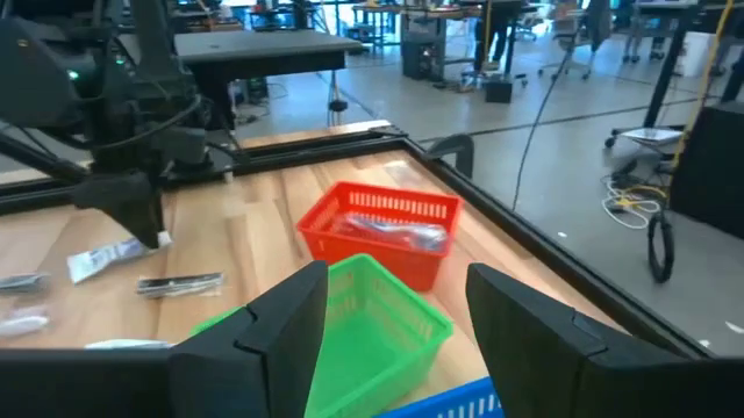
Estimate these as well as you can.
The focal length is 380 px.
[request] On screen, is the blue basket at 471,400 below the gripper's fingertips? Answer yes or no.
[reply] Yes.
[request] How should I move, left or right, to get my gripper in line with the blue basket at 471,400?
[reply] My answer: right.
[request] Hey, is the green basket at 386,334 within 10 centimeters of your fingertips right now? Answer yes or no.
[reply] no
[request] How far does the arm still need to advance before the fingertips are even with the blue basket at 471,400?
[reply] About 8.0 centimeters.
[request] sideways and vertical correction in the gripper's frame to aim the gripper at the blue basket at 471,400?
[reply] The gripper should go 5.2 centimeters right and 13.5 centimeters down.
